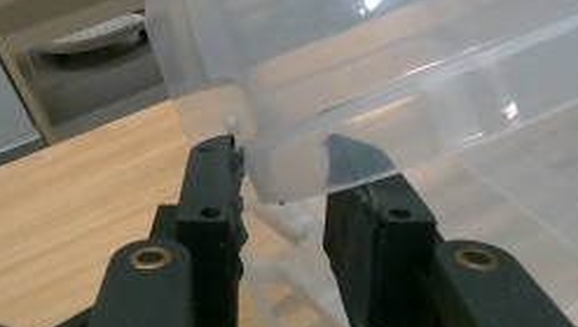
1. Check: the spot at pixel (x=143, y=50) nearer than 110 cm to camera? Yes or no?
no
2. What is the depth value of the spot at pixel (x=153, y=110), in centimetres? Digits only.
50
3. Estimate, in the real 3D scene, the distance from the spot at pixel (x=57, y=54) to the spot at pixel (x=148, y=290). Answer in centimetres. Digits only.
212
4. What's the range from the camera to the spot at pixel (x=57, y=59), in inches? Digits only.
75
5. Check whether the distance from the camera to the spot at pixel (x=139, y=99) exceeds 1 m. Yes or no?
yes
